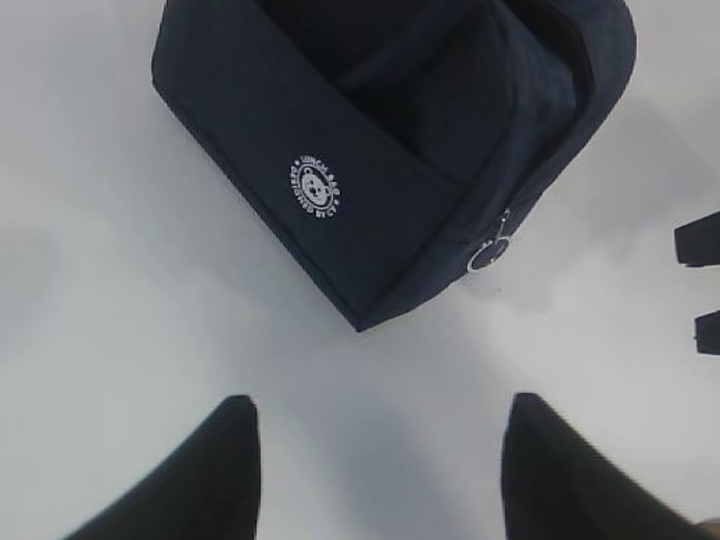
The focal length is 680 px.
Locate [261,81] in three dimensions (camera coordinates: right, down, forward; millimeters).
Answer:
(-48, -92, 334)

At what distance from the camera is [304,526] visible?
0.34m

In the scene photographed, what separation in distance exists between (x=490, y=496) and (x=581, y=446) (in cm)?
29.2

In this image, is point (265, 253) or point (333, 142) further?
point (265, 253)

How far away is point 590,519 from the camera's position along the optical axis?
0.262 ft

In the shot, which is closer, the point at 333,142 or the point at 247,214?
the point at 333,142

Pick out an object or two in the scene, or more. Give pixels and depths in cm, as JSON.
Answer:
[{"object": "round white logo", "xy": [318, 189], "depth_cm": 34.3}]

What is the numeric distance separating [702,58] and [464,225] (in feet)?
1.44

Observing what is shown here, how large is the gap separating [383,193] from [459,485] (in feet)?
0.54

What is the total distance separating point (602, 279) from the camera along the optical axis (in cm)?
46.3

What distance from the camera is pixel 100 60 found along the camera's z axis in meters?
0.43

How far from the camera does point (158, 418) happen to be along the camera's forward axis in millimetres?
339

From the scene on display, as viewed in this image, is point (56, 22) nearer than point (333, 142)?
No

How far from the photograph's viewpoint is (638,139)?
0.54 m

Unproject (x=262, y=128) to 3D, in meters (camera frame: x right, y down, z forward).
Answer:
(-0.050, -0.073, 0.353)

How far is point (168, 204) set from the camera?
0.40m

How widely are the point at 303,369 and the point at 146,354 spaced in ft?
0.27

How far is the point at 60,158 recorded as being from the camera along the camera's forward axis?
0.39 meters
